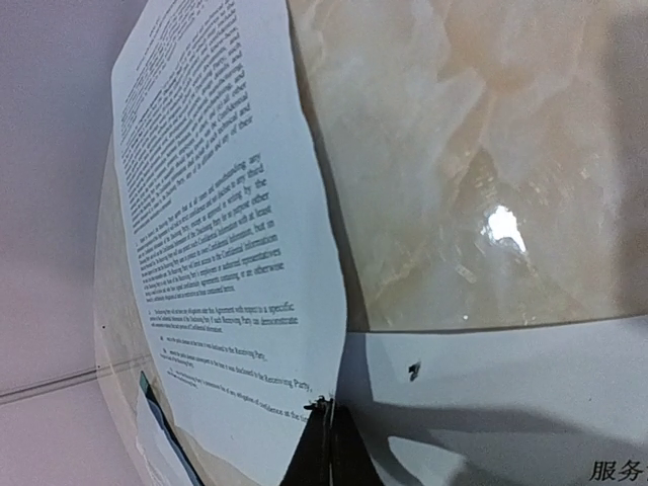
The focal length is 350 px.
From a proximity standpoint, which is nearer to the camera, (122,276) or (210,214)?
(210,214)

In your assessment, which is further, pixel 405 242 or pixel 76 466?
pixel 76 466

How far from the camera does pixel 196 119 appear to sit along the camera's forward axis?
13.4 centimetres

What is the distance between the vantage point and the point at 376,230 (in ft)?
0.266

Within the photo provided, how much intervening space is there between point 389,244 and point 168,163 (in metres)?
0.130

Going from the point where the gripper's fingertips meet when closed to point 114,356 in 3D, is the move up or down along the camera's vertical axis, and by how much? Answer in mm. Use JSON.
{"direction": "down", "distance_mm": 101}

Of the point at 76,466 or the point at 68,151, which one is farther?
the point at 76,466

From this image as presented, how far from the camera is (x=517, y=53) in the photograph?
52 mm

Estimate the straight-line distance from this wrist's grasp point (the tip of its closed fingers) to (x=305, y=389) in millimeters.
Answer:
16

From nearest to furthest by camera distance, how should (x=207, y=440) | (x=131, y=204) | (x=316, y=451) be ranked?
(x=316, y=451)
(x=207, y=440)
(x=131, y=204)

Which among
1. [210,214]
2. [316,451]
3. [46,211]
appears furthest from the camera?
[46,211]

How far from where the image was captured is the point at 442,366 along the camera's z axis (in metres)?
0.073

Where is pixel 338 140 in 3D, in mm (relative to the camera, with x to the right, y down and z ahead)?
(3, -26, 85)

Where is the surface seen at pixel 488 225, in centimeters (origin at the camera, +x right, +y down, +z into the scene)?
(3.2, -0.3, 6.2)

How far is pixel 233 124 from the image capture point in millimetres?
114

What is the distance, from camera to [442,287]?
71 millimetres

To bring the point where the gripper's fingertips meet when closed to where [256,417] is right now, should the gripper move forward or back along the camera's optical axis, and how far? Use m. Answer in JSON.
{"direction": "forward", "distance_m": 0.040}

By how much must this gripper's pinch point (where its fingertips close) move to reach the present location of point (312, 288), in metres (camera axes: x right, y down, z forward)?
(-0.005, -0.040, 0.004)

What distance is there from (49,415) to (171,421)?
2.590 feet

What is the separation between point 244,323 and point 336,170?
0.233 ft

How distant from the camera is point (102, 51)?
0.211m

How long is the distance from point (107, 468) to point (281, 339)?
95.4 centimetres

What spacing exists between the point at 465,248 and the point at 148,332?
240 mm

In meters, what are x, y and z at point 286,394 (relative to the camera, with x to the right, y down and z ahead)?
(-0.014, 0.054, 0.114)

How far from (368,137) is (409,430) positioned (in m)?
0.076

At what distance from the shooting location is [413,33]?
66 millimetres

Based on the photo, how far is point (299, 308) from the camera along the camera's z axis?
0.102m
